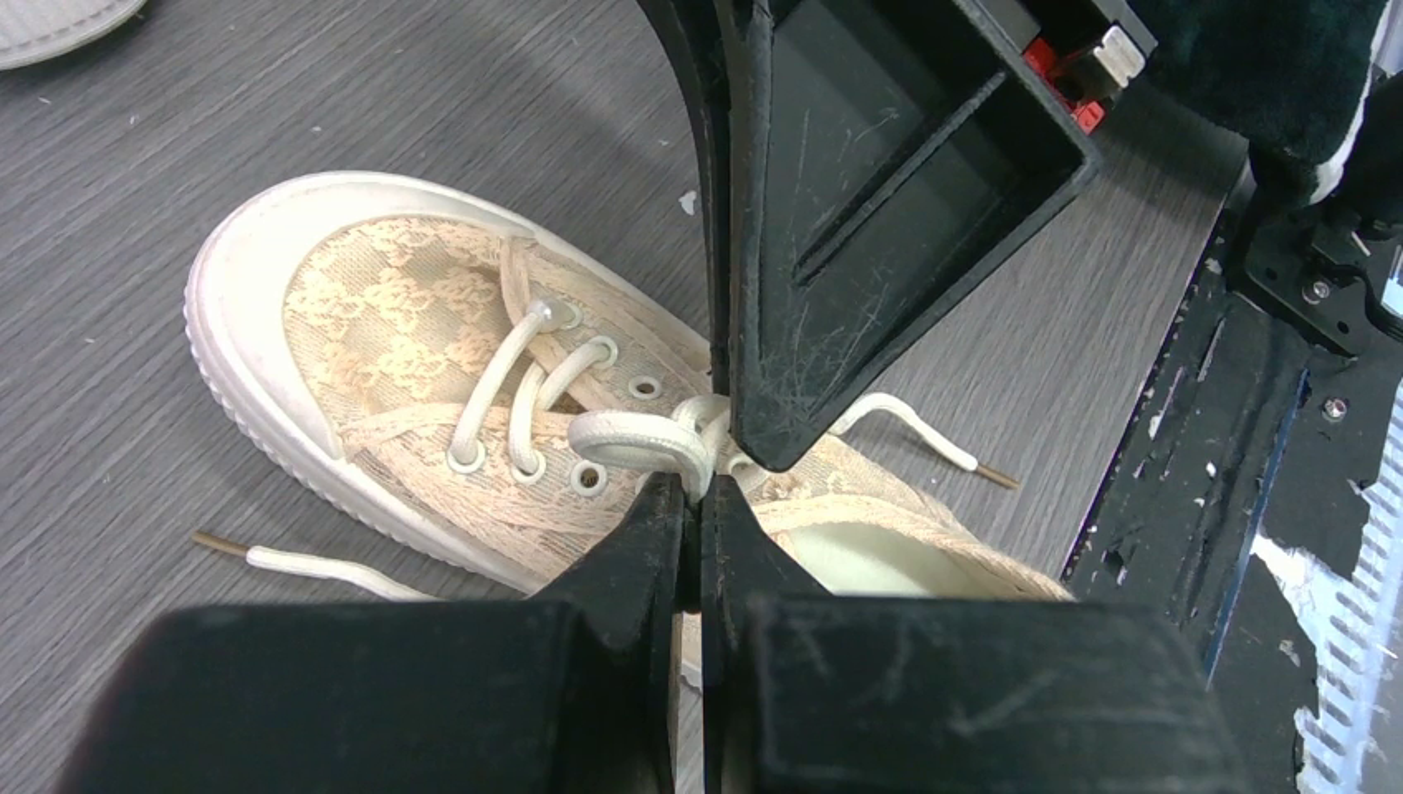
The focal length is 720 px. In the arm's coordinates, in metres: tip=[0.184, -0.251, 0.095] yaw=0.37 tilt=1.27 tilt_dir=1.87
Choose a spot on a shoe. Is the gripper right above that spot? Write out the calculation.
Shoe: at (421, 343)
Going straight down, the gripper lands at: (688, 486)
Gap right in the picture ≈ -0.065 m
Gap up in the picture ≈ 0.048 m
Picture right, in the arm's axes = (cos(yaw), sin(yaw)) = (cos(0.37), sin(0.37)) = (0.932, 0.362)
Picture up, in the arm's axes = (-sin(yaw), cos(yaw)) = (-0.362, 0.932)
Move = gap right × picture right + gap up × picture up = -0.065 × (0.932, 0.362) + 0.048 × (-0.362, 0.932) = (-0.078, 0.021) m
Target = tip + move = (0.184, -0.251) + (-0.078, 0.021) = (0.106, -0.230) m
Distance to move = √((-0.078)² + 0.021²) = 0.081 m
Lined up (within 0.02 m)? 0.081 ≥ 0.02, so no
